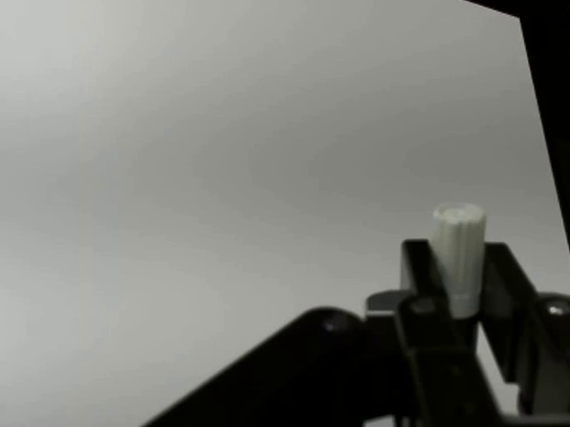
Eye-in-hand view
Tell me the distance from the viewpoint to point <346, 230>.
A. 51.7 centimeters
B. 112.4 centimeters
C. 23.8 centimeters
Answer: A. 51.7 centimeters
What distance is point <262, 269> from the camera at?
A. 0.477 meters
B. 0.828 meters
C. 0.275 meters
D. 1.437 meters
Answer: A. 0.477 meters
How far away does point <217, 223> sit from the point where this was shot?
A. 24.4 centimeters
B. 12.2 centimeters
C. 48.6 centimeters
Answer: C. 48.6 centimeters
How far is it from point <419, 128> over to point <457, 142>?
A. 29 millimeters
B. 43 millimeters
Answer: B. 43 millimeters
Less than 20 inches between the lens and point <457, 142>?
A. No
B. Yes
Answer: A. No
